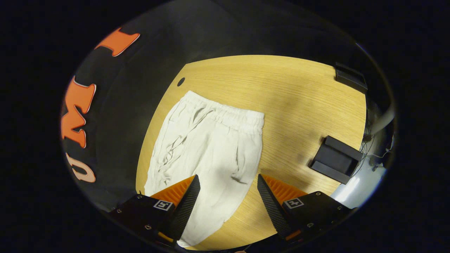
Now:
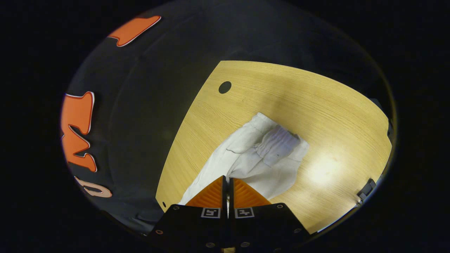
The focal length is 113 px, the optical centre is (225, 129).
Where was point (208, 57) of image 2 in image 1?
[174, 62]
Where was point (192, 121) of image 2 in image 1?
[159, 110]
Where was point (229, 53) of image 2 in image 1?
[191, 58]
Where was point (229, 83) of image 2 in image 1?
[184, 78]
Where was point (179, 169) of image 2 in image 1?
[148, 150]
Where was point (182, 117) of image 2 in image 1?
[155, 109]
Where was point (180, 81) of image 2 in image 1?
[152, 81]
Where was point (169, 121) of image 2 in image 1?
[144, 112]
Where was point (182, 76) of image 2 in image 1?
[154, 77]
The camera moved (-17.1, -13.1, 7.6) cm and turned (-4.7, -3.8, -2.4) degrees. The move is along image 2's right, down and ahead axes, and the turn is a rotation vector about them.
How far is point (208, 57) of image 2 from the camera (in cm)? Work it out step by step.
In image 1: (174, 62)
Lens distortion: too large to triangulate
Depth ~ 40.4 cm
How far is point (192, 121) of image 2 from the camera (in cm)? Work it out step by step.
In image 1: (159, 110)
Lens distortion: too large to triangulate
Depth ~ 45.5 cm
